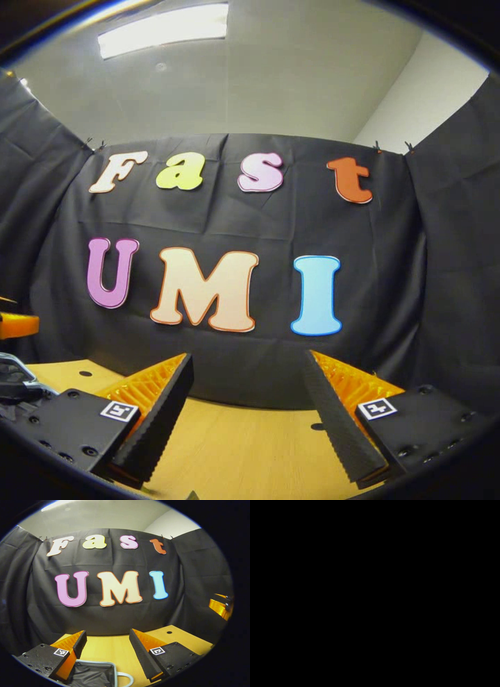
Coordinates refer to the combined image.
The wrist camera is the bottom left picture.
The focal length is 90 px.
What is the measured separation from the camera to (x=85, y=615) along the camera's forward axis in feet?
1.866

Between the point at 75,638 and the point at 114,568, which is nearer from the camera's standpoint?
the point at 75,638

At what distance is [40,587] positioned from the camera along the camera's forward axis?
465mm

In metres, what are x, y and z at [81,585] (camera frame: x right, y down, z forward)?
(-0.308, -0.065, 0.544)

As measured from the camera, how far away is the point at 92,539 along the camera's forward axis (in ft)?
1.989

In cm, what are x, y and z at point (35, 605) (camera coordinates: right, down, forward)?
(-79.6, 12.1, 44.1)

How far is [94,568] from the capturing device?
58.5 centimetres

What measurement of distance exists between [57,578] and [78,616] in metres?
0.398

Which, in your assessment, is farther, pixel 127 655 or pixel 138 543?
pixel 138 543

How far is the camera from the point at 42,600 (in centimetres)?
47.7

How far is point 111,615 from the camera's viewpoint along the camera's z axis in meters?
0.604

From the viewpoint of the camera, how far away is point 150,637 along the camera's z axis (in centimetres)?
10.4

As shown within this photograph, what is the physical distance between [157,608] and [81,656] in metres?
0.691

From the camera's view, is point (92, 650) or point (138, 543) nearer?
point (92, 650)

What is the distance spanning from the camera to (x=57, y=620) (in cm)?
52.1

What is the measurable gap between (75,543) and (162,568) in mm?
847

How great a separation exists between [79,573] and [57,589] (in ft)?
0.786

